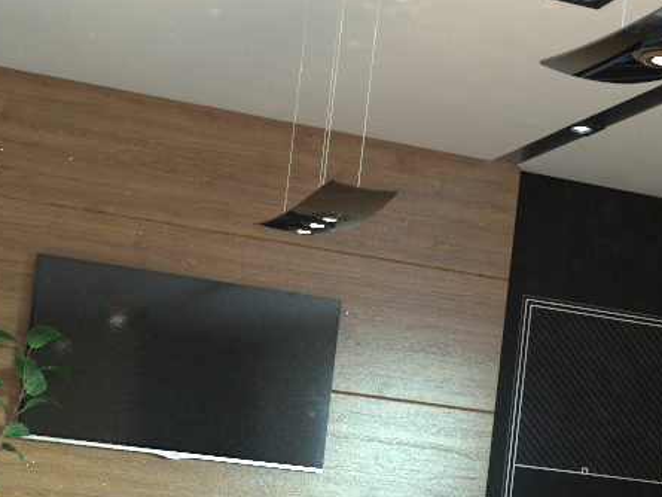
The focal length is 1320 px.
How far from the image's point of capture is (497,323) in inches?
364

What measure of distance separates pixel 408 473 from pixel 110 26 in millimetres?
3570

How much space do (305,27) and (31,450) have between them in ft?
10.8

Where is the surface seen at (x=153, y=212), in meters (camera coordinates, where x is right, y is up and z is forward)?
(-1.14, 0.23, 8.56)

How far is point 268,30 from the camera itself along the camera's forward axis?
23.7 ft

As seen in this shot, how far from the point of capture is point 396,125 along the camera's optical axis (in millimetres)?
8767

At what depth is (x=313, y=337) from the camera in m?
8.73

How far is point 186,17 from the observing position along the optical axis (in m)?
7.13

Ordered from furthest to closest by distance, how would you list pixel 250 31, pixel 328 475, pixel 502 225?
pixel 502 225
pixel 328 475
pixel 250 31

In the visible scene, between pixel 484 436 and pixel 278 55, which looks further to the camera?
pixel 484 436

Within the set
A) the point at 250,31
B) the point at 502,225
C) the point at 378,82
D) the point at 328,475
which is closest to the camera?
the point at 250,31

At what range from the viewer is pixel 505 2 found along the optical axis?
21.3 feet

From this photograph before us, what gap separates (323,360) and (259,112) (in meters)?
1.68

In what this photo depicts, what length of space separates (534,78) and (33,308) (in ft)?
10.8

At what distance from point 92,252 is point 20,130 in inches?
34.6

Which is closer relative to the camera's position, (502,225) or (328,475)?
(328,475)

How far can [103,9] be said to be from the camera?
715cm

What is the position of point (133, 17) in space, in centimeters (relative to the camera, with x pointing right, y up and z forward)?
(-106, 122, 722)

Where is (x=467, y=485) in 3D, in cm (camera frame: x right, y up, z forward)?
(95, -163, 902)

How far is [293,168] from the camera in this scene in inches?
351

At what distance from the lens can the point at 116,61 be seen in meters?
8.03

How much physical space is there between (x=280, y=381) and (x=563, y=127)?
2390 mm

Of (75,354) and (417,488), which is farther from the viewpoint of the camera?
(417,488)
